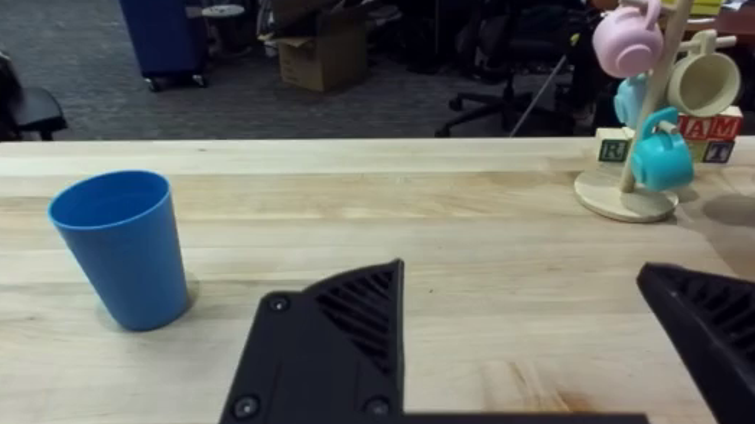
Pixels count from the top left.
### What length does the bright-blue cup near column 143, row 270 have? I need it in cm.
About 11.7 cm

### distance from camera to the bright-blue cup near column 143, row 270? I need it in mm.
About 368 mm

